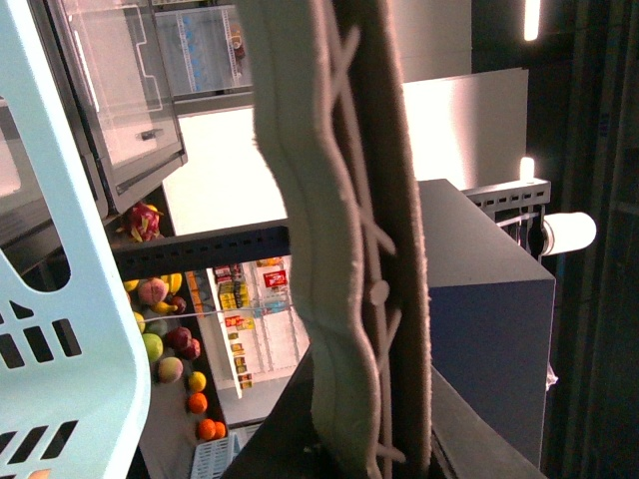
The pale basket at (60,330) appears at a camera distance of 237 millimeters.
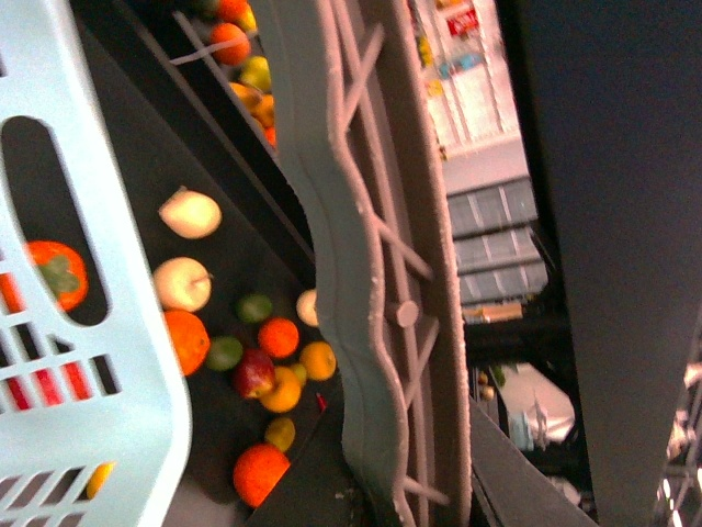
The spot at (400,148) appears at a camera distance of 65 millimeters.
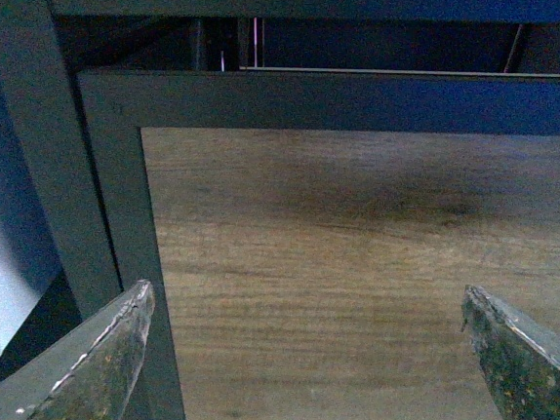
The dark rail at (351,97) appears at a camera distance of 182 millimeters.
